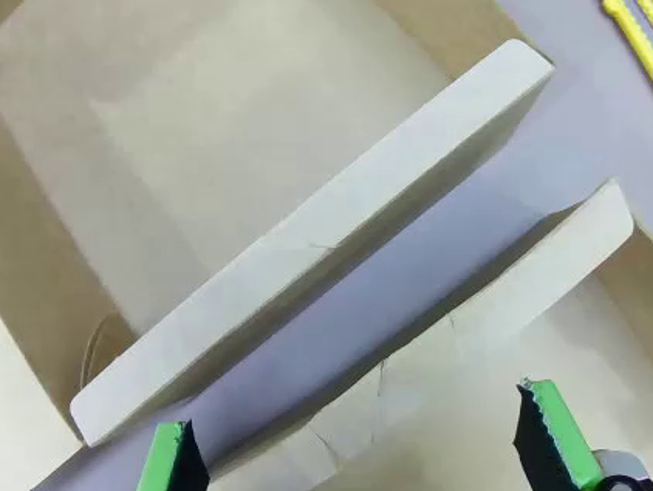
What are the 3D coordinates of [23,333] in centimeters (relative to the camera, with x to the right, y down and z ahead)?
(-10.3, 2.9, 17.1)

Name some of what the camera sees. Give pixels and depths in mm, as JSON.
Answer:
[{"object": "open brown cardboard box", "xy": [214, 75], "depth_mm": 258}]

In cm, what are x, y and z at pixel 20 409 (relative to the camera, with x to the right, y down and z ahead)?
(-10.0, 5.3, 15.9)

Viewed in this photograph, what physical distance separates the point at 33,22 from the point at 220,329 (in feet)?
0.78

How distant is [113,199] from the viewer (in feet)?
0.85

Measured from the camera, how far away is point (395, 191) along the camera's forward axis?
0.15 m

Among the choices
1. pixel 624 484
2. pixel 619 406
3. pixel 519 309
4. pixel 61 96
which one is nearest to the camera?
pixel 624 484

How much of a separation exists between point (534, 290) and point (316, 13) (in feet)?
0.58

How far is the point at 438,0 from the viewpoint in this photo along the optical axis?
0.633 feet

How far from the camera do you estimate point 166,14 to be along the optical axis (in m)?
0.26

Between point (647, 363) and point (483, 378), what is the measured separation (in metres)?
0.08

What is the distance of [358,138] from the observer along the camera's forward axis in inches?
9.74

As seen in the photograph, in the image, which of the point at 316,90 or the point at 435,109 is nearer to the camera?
the point at 435,109

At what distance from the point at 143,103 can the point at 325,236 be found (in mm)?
156

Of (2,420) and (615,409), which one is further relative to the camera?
(615,409)

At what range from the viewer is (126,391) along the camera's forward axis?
0.15 meters

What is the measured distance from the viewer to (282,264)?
0.504 feet

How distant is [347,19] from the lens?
0.25m
